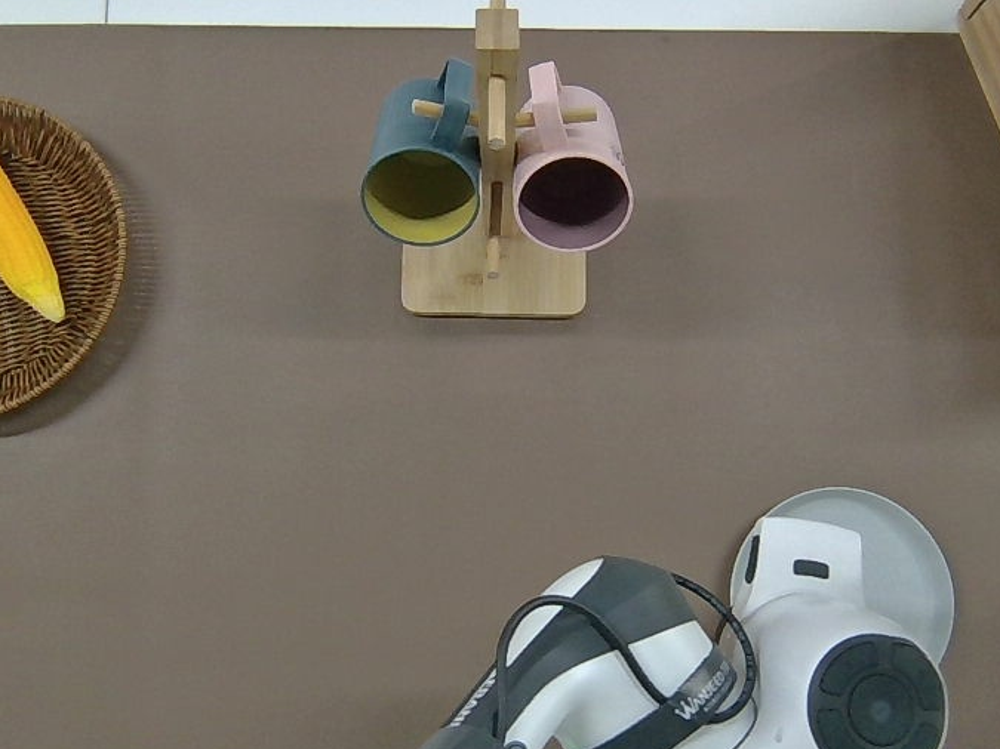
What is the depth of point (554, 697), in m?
0.489
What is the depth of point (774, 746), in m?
0.484
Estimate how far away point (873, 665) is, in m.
0.477
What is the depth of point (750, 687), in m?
0.546
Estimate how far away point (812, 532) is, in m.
0.635
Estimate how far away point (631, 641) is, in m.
0.507
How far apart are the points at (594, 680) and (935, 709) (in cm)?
15.9
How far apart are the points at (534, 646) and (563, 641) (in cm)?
1.6
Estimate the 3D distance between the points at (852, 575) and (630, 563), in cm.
16.6
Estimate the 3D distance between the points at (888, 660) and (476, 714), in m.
0.194
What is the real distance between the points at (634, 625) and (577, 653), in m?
0.033
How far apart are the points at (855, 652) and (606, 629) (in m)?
0.117
